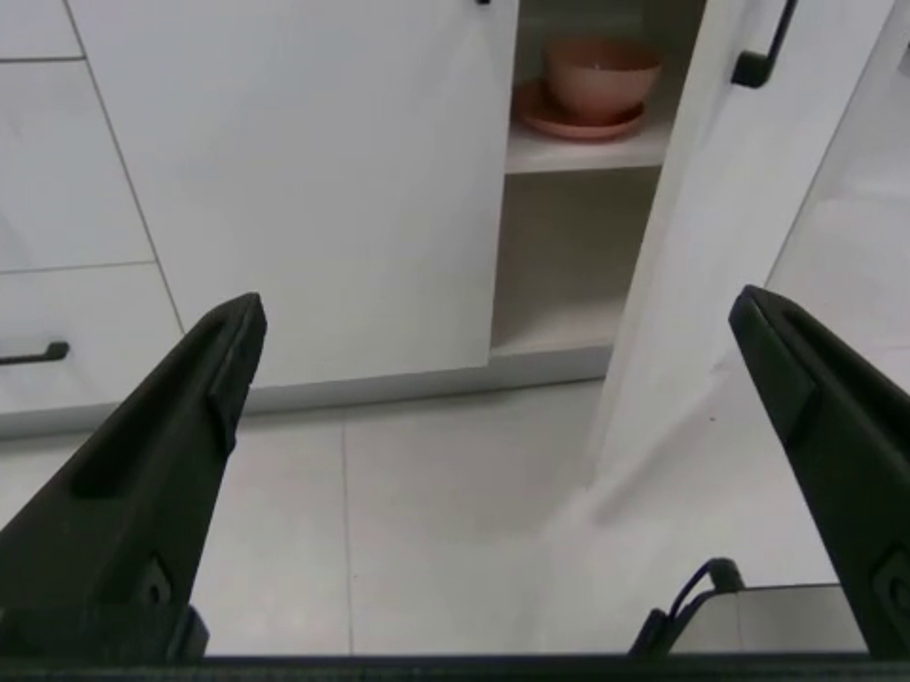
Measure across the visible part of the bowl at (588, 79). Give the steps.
Physical size ≈ 12.4 cm
Endpoints: (546, 79), (655, 79)
Size in pixels = 655 − 546 = 109 px
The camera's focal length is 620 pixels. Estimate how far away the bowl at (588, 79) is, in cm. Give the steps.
Distance = focal length × physical size / size in pixels = 620 × 12.4 / 109 = 70.5 cm
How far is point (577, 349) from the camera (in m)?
0.913
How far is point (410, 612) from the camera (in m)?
0.710
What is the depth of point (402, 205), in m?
0.685
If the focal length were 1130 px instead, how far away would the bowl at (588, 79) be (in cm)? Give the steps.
Distance = focal length × physical size / size in pixels = 1130 × 12.4 / 109 = 128.6 cm
